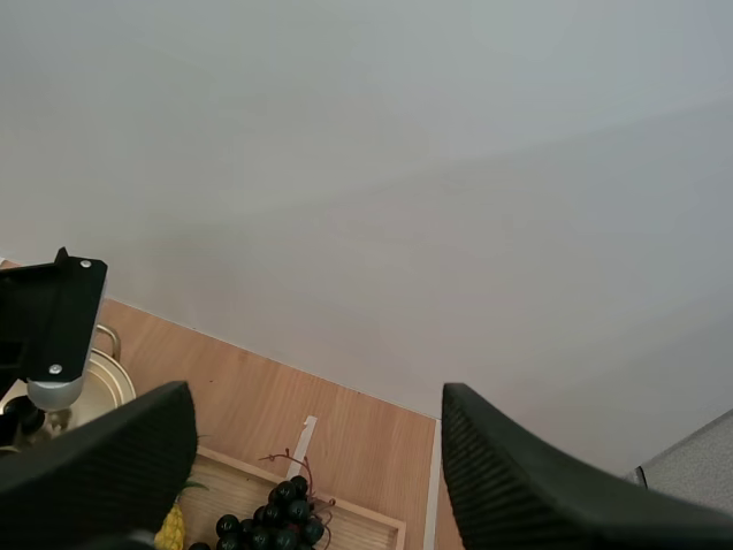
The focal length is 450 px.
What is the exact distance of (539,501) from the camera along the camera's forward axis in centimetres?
6.3

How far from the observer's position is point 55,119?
42.4 cm

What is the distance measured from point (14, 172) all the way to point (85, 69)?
0.178m

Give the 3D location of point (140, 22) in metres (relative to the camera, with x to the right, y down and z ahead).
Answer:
(-0.177, -0.198, 0.349)

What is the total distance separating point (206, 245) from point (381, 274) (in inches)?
7.63

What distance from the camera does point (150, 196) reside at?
46.0 cm

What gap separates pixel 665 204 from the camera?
1.161ft

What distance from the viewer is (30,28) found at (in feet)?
1.220

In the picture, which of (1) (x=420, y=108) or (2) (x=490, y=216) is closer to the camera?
(1) (x=420, y=108)

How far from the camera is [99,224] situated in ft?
1.646

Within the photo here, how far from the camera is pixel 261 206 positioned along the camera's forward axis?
43.8 centimetres

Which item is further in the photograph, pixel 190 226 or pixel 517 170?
pixel 190 226

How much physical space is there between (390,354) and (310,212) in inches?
8.07

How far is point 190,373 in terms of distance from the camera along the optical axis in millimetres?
540

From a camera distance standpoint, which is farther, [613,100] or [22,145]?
[22,145]

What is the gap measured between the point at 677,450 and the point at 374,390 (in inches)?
14.93

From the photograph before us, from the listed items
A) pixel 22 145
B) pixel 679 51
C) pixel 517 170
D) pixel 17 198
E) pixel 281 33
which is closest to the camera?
pixel 679 51

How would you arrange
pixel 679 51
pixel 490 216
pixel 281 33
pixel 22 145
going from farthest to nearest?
pixel 22 145 → pixel 490 216 → pixel 281 33 → pixel 679 51

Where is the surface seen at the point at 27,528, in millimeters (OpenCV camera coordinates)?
(-47, 36, 62)

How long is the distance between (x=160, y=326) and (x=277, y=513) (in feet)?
0.950

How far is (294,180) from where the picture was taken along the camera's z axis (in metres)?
0.411

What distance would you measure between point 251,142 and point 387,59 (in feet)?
0.462

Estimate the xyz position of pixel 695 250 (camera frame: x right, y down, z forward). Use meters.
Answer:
(0.279, -0.021, 0.372)
